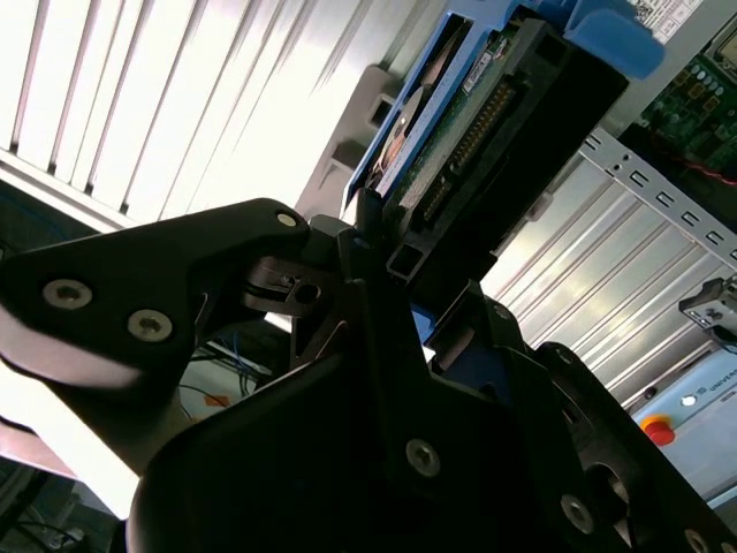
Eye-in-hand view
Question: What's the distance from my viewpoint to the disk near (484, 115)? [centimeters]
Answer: 11.0 cm

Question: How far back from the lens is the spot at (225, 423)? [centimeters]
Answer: 6.6 cm

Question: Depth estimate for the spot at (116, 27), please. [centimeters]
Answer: 39.9 cm

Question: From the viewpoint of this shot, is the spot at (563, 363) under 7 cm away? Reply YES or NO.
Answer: NO

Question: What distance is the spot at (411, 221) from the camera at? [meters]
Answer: 0.123 m

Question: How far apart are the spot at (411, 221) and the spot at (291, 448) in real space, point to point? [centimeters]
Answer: 7.3 cm

